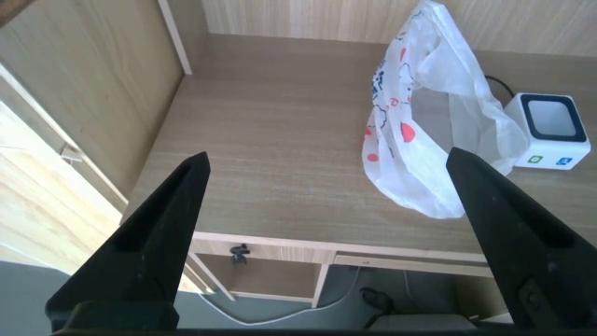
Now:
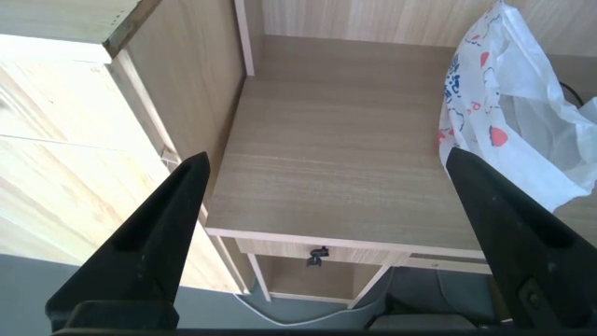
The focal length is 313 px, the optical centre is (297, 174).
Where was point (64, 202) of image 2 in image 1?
out of view
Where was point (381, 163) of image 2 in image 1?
[307, 160]
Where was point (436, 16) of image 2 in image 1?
[375, 13]
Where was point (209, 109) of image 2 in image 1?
[130, 108]
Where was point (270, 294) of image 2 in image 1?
[232, 293]
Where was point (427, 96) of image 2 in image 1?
[364, 93]
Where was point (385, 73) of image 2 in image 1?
[325, 70]
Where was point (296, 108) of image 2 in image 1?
[229, 106]
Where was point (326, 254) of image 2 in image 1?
[247, 251]
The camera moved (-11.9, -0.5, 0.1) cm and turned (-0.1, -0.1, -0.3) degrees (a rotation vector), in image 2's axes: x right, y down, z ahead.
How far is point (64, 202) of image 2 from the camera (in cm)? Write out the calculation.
Same point in image 1: out of view, so can't triangulate
Depth by eye ≈ 52.0 cm
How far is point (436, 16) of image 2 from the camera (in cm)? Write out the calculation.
Same point in image 1: (375, 13)
Lens distortion: small
Without the rotation = (375, 13) rotated by (0.1, 0.1, 0.3) degrees = (376, 13)
Parallax in x = 376 - 436 = -60 px
Pixels from centre = 376 - 297 = 79 px
Depth = (focal length * move right - pixels from centre * move ahead) / parallax = (313 * (-11.9) - 79 * 0.1) / (-60) = (-3724.7 - 7.9) / (-60) = -3732.6 / (-60) = 62.2 cm
